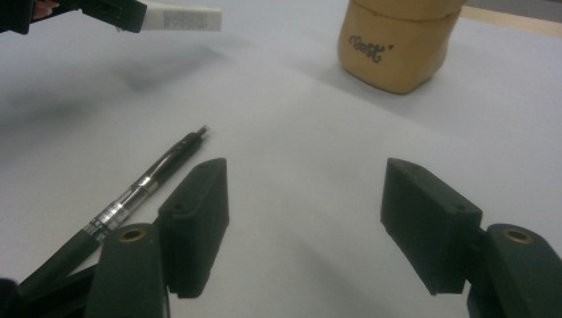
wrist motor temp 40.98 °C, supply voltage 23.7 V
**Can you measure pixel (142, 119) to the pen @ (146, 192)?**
0.082 meters

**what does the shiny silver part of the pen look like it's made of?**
Shiny metal or metallic plastic

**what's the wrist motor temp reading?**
The wrist motor temperature is 40.98 °C.

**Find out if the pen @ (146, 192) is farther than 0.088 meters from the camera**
yes

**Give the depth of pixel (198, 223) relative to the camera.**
0.069 meters

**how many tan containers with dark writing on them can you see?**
Just one

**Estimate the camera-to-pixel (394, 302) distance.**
0.127 meters

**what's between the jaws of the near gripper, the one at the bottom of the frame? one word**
Nothing

